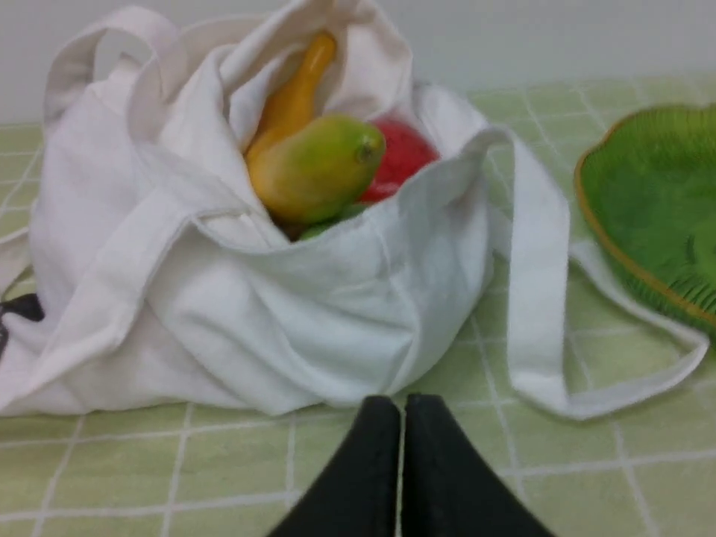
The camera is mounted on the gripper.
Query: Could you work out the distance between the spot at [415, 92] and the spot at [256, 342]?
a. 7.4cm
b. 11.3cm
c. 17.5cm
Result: c.
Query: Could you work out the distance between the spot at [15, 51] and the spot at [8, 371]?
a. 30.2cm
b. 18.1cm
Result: a.
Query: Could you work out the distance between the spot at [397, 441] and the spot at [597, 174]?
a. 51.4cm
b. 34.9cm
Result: b.
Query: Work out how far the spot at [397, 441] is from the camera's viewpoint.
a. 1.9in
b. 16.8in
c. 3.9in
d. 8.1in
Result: c.
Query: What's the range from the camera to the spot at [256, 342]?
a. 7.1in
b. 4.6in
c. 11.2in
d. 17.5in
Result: c.
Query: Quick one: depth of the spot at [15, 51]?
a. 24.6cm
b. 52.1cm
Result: b.
